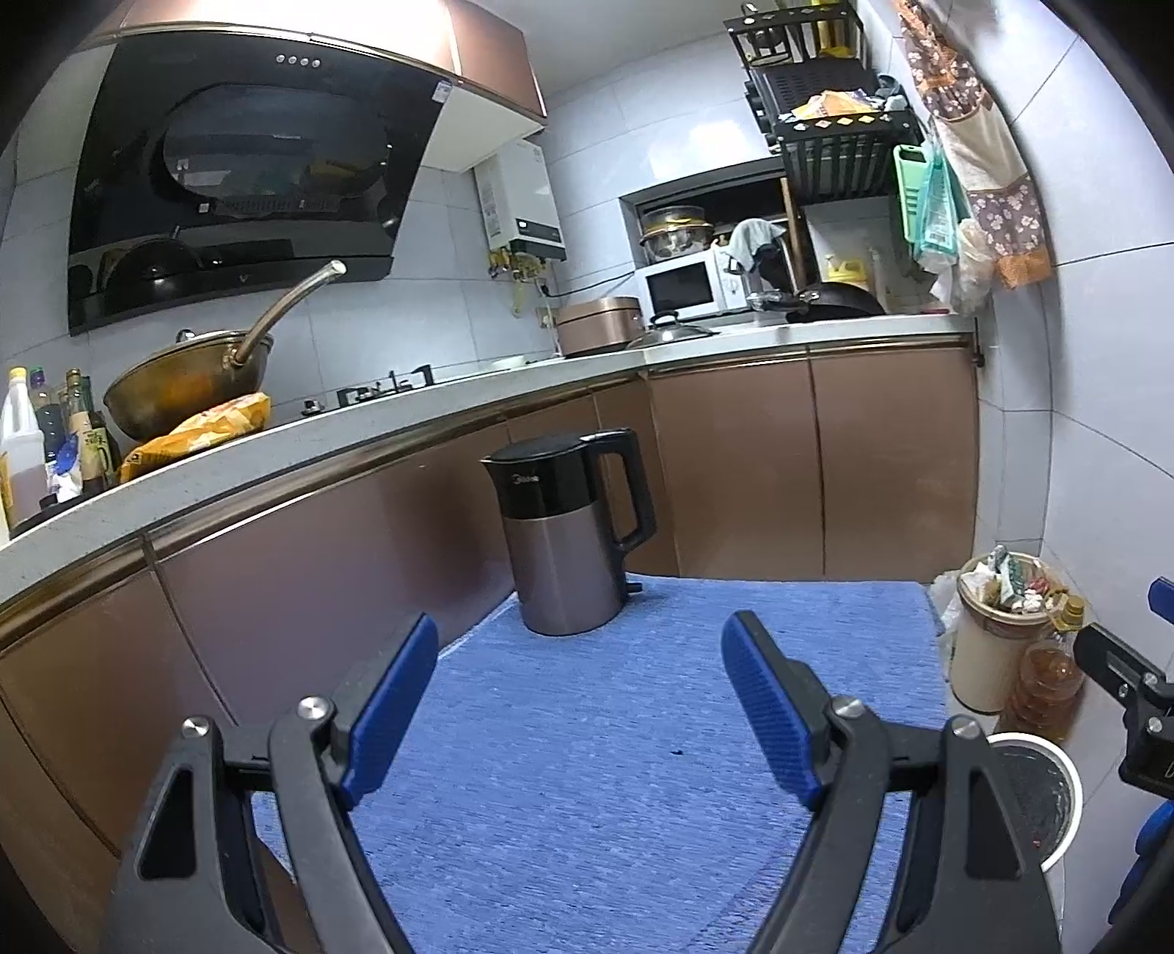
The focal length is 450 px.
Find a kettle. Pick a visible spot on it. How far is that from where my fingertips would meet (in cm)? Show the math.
Where the fingertips would meet: pixel (579, 610), depth ≈ 13.1 cm
Kettle: pixel (572, 584), depth ≈ 56.1 cm
Forward = object depth − fingertip depth = 56.1 − 13.1 = 43.0 cm
Right of the fingertips ≈ -0.9 cm
Down from the fingertips ≈ 8.0 cm
Distance = √(forward² + right² + down²) = √(43.0² + (-0.9)² + 8.0²) = 43.7 cm
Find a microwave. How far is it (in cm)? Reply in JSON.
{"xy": [695, 286], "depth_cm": 152.4}
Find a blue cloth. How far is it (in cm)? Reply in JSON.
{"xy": [577, 793], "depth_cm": 31.5}
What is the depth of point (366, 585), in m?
0.500
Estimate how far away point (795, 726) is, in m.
0.069
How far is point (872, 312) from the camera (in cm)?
91.5
